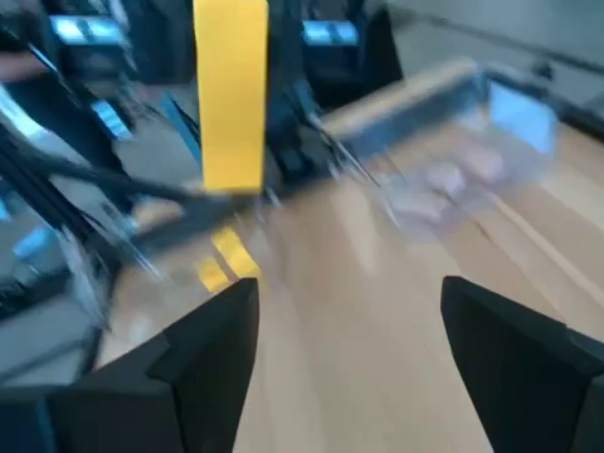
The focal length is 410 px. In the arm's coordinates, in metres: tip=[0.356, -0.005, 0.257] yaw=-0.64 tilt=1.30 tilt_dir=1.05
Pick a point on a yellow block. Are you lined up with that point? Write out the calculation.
Yellow block: pixel (232, 20)
Going straight down, the gripper lands: below the picture
Gap right in the picture ≈ -0.024 m
Gap up in the picture ≈ 0.098 m
Picture right, in the arm's axes = (cos(yaw), sin(yaw)) = (cos(-0.64), sin(-0.64)) = (0.802, -0.597)
Picture up, in the arm's axes = (-sin(yaw), cos(yaw)) = (0.597, 0.802)
Move = gap right × picture right + gap up × picture up = -0.024 × (0.802, -0.597) + 0.098 × (0.597, 0.802) = (0.039, 0.093) m
Target = tip + move = (0.356, -0.005) + (0.039, 0.093) = (0.395, 0.088) m
Distance to move = √(0.039² + 0.093²) = 0.101 m
Lined up (within 0.02 m)? 0.101 ≥ 0.02, so no
